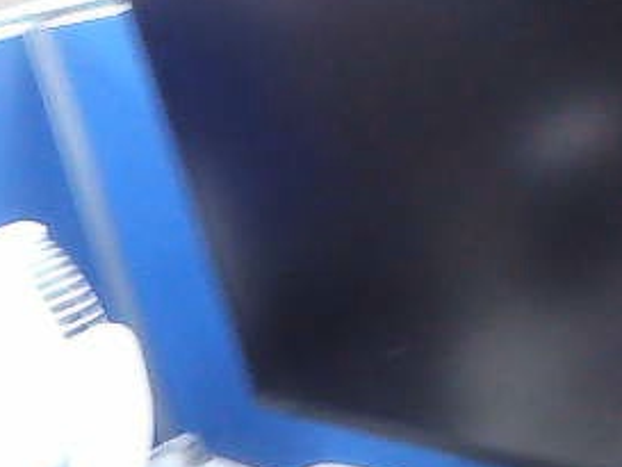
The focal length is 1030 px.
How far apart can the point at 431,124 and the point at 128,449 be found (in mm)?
418

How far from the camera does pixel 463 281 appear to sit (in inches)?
18.91

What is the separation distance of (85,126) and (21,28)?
106mm

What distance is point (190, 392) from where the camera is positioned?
39.79 inches

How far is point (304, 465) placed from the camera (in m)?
0.907

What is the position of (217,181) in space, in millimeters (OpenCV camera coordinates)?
(-53, -30, 584)

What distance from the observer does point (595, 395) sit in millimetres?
453

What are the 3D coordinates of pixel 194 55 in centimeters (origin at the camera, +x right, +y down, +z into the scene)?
(-6.2, -9.5, 55.4)

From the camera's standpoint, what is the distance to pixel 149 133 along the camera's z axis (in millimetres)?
896

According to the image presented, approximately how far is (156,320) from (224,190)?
448 mm

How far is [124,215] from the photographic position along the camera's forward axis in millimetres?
980

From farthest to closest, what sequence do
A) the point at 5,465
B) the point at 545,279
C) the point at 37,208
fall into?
the point at 37,208
the point at 5,465
the point at 545,279

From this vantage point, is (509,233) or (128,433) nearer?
(509,233)

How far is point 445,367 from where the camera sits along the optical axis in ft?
1.688

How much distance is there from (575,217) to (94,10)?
0.593m

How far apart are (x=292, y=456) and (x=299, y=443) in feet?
0.079

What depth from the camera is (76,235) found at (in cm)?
101.0

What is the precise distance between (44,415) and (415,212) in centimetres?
36.4

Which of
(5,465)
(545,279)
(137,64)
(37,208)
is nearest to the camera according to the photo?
(545,279)

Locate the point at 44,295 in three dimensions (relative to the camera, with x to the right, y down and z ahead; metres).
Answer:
(-0.192, 0.044, 0.754)

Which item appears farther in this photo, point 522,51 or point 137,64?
point 137,64

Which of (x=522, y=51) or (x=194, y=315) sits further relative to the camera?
(x=194, y=315)

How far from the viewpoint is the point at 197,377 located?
0.988 m
